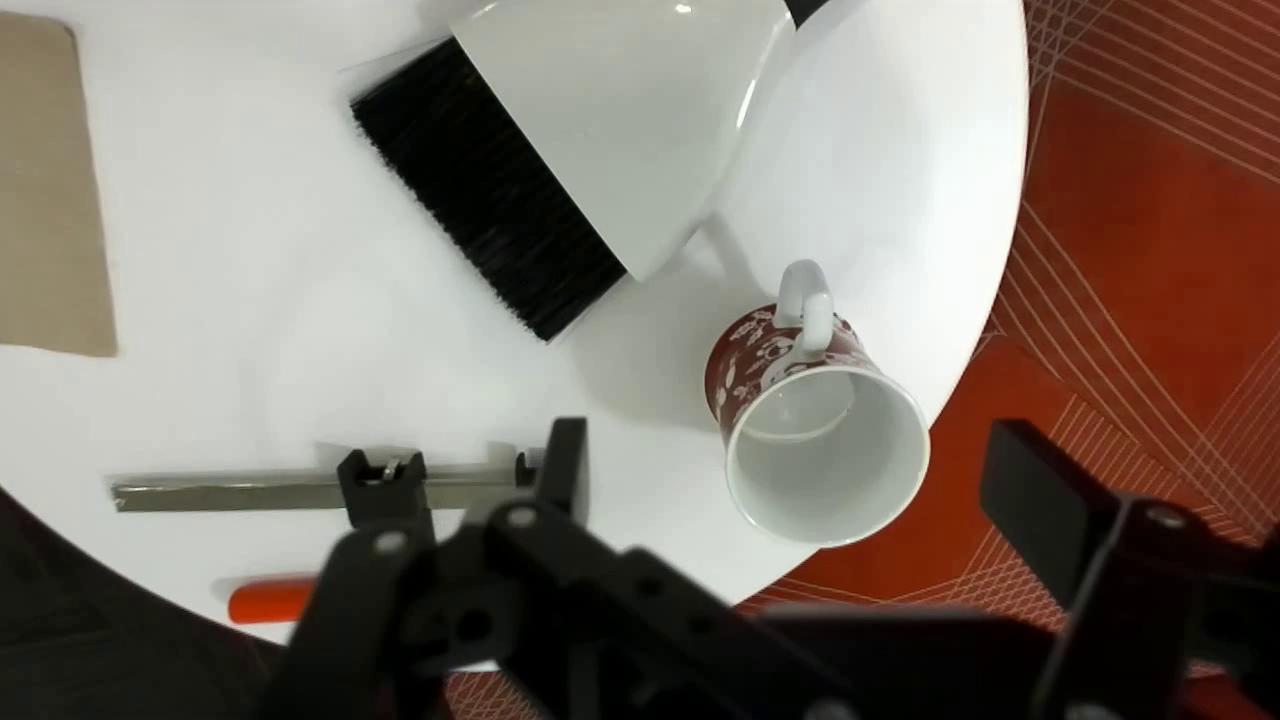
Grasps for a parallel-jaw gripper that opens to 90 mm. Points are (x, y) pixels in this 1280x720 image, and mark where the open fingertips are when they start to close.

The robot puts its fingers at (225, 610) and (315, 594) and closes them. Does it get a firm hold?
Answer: Yes

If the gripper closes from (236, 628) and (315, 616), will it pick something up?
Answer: No

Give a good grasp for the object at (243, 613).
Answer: [[214, 588], [302, 622]]

